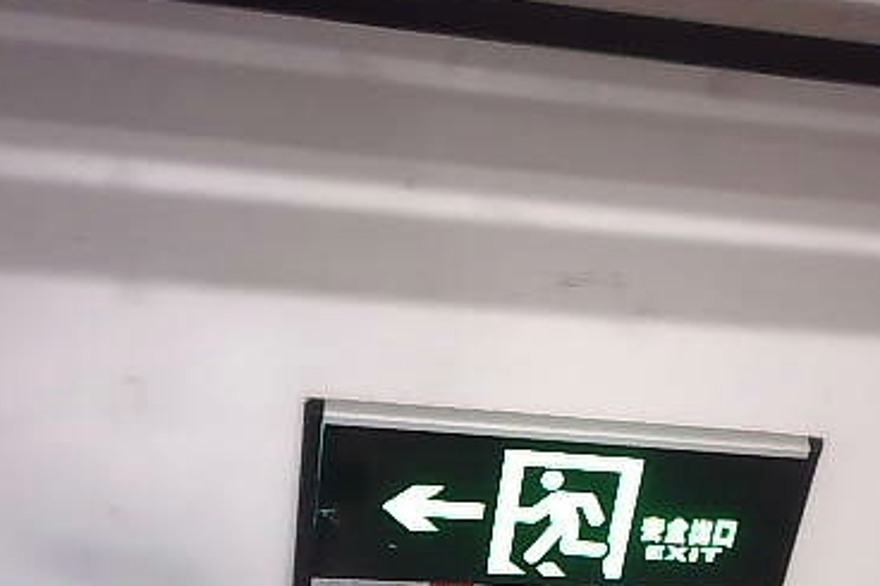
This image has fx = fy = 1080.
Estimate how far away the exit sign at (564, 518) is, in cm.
83.7
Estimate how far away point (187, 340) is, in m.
0.714
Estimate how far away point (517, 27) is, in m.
0.645
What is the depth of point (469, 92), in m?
0.667
